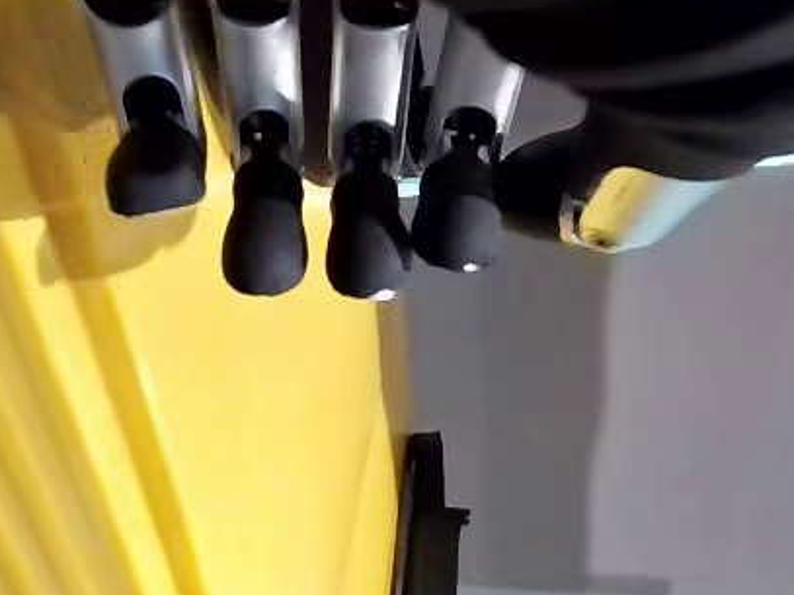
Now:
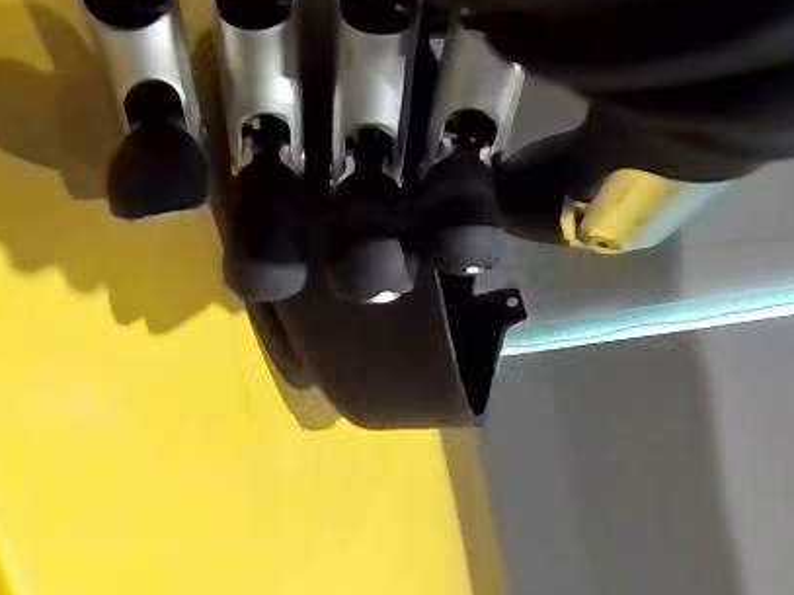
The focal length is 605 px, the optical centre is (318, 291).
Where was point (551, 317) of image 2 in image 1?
hidden
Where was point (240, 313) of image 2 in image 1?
hidden
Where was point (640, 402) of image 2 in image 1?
hidden
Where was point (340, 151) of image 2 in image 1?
on the gripper
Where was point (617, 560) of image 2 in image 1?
[515, 367]
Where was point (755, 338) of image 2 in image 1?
hidden
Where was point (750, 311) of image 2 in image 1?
hidden
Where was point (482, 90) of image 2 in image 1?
on the gripper
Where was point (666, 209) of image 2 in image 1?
on the gripper
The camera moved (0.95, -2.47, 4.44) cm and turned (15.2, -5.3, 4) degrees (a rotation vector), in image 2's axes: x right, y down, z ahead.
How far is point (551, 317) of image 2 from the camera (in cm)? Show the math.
In image 1: hidden, so can't triangulate
Depth ≈ 76.3 cm
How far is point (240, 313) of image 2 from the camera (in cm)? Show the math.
In image 1: hidden, so can't triangulate
Depth ≈ 18.0 cm
